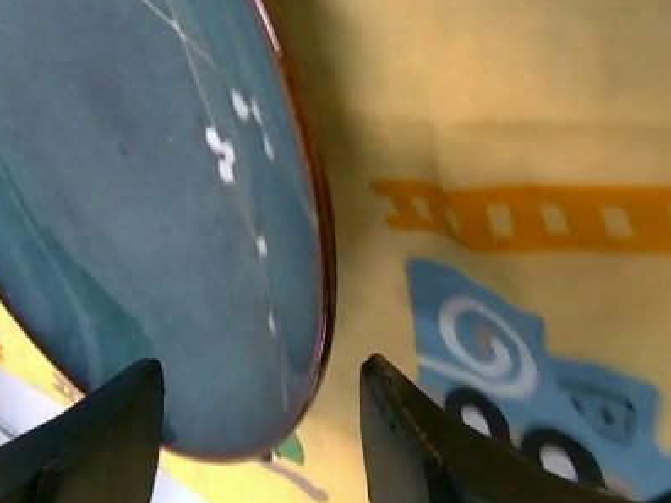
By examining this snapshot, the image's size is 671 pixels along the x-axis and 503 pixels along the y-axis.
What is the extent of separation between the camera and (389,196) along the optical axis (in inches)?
5.81

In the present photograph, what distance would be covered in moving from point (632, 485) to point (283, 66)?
11.0cm

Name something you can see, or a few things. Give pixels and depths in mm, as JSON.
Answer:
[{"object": "dark blue plate", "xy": [80, 125], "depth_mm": 204}, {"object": "yellow car-print placemat", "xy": [551, 41], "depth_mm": 113}]

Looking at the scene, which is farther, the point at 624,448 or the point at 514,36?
the point at 624,448

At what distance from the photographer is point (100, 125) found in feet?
0.65

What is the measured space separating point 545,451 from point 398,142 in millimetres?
76

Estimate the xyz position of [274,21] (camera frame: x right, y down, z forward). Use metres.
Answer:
(-0.011, -0.040, 0.117)

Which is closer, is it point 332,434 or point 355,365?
point 355,365

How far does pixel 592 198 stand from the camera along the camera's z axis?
0.12 metres

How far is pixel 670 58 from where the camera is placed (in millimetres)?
103

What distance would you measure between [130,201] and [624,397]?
0.482 ft

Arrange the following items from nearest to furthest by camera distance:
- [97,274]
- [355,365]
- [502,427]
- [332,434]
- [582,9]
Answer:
1. [582,9]
2. [502,427]
3. [355,365]
4. [332,434]
5. [97,274]

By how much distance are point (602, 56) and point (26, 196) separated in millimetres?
207

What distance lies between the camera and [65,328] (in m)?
0.25

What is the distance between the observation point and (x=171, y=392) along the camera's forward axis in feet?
0.72

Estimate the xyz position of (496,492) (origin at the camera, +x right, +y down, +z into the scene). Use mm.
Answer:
(18, 27, 74)

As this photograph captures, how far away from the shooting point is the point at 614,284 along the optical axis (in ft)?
0.40

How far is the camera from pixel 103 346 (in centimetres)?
24.1
